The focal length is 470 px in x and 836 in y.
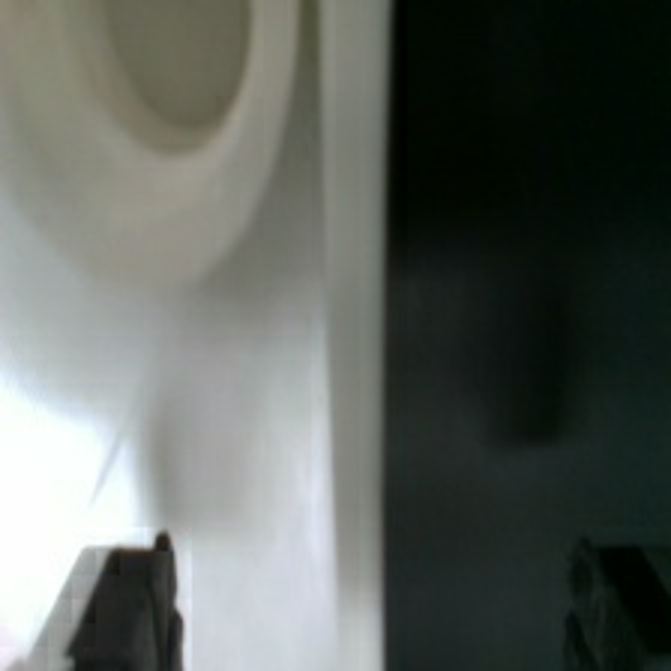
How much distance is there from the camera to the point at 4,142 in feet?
0.259
